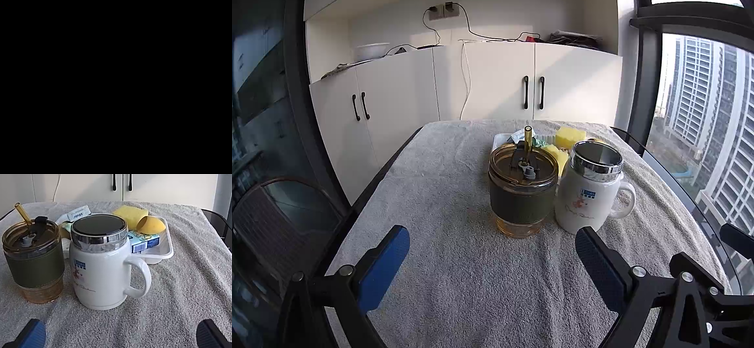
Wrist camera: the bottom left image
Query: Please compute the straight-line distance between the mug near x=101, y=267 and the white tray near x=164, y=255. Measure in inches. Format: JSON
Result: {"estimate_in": 6}
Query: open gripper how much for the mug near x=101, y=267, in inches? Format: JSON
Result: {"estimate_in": 4}
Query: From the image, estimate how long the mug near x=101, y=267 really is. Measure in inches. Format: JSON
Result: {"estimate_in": 5}
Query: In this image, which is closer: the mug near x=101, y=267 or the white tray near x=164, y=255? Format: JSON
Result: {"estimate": "mug"}
